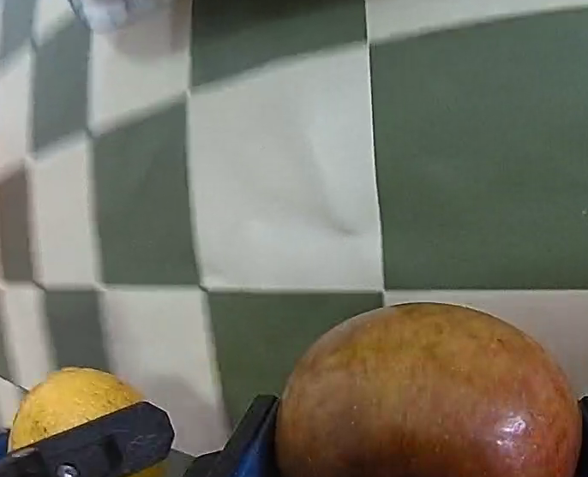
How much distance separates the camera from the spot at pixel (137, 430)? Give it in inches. 6.0 in
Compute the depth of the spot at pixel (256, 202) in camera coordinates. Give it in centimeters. 19.1 cm
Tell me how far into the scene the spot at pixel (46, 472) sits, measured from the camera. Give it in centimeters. 12.4 cm
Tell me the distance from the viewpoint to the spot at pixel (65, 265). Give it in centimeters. 29.0 cm
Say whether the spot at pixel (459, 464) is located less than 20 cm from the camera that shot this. yep
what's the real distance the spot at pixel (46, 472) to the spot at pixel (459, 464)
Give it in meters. 0.109 m
